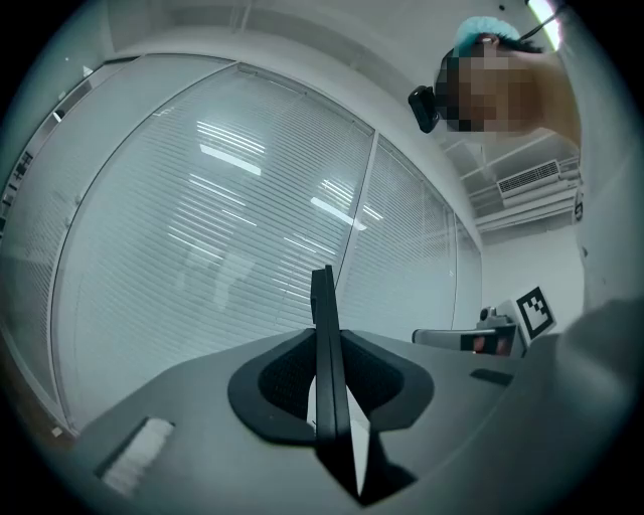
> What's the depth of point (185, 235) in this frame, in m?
0.38
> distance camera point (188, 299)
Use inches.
14
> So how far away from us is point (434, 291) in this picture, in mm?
854
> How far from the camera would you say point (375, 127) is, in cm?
86
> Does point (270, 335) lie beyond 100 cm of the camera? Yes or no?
No
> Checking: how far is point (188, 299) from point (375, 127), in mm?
1409
